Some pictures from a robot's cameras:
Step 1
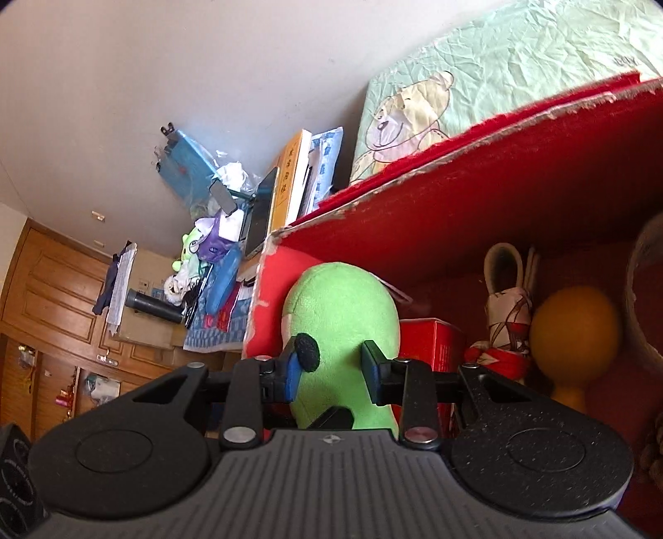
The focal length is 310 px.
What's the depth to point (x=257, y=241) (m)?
0.485
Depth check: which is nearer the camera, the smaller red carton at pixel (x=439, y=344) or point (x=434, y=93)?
smaller red carton at pixel (x=439, y=344)
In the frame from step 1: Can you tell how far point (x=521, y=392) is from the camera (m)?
0.067
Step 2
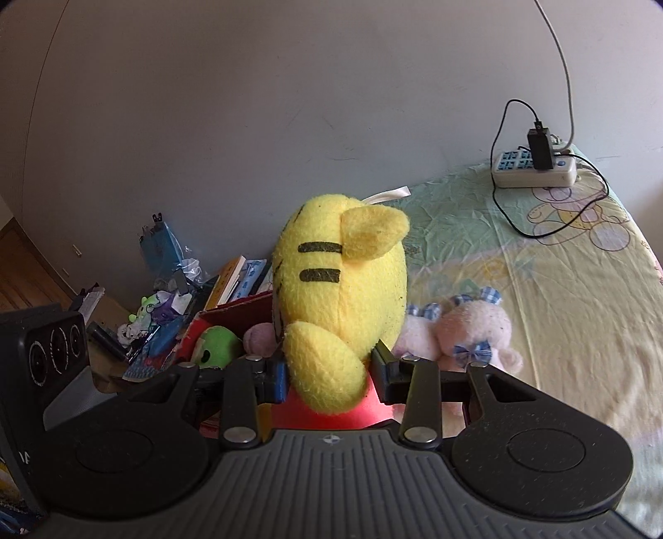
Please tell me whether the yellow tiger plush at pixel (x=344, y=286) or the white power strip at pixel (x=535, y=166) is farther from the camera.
white power strip
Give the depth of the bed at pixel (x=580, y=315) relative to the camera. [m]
0.267
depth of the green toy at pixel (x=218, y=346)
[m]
0.427
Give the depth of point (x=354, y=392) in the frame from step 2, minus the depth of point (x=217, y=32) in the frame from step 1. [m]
-0.314
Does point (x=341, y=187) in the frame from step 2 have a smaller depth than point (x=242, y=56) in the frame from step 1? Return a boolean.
False
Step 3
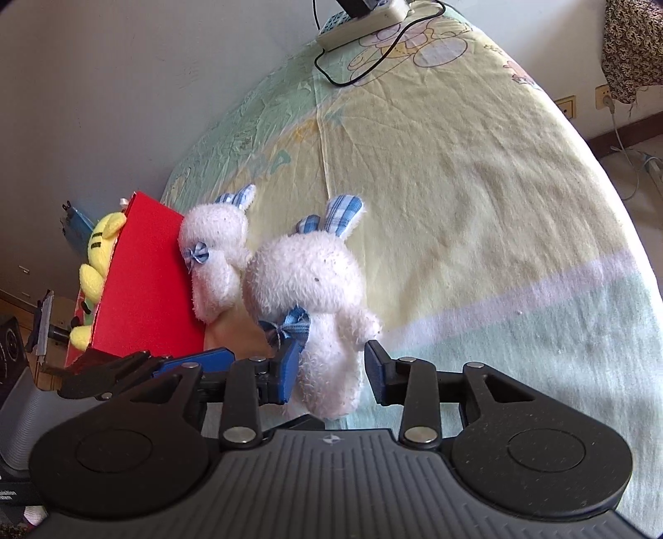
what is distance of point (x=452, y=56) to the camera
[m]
0.246
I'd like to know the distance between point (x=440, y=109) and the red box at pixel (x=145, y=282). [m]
0.333
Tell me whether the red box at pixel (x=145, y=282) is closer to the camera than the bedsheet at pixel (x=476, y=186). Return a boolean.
False
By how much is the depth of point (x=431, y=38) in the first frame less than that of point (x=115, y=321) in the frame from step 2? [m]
0.761
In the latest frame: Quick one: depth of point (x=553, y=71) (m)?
0.506
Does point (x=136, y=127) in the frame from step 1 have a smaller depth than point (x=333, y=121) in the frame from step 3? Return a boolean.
False
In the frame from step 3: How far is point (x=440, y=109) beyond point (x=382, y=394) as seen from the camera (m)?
0.133
